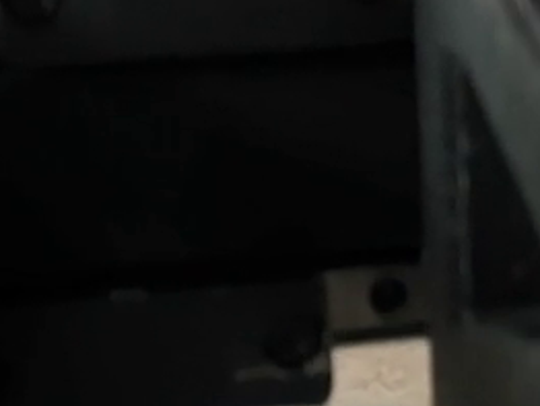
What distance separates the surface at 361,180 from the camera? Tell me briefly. Its depth is about 12.9 centimeters.
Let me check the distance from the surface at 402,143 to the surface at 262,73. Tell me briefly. approx 2.0 centimeters
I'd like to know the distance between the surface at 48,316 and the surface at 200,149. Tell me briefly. Best guess: 2.7 centimeters.
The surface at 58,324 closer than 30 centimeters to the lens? yep
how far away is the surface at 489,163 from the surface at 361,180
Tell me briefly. approx 2.4 centimeters
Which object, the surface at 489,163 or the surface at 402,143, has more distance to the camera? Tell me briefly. The surface at 402,143, it's more distant.
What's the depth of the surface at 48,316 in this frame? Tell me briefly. Looks like 12.5 centimeters.
